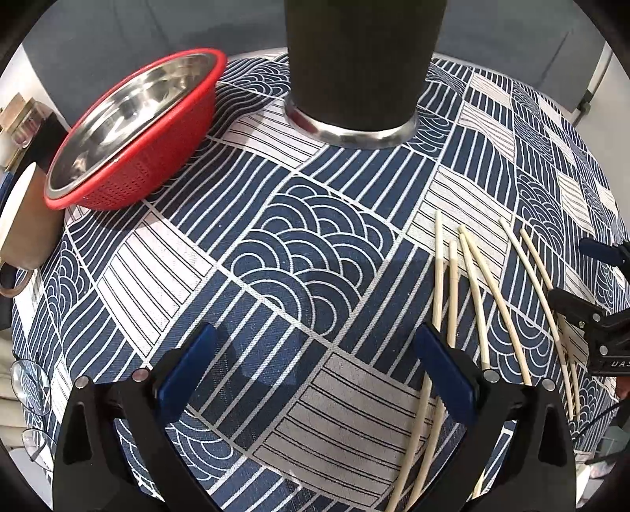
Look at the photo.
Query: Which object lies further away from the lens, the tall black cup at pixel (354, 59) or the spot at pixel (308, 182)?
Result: The more distant is the spot at pixel (308, 182).
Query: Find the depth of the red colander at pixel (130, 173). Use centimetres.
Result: It's roughly 10.4 centimetres from the lens.
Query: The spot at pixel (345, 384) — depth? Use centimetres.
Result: Approximately 10.5 centimetres.
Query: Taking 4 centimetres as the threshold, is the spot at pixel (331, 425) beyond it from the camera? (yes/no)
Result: Yes.
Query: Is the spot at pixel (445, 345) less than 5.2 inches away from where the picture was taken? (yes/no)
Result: Yes.
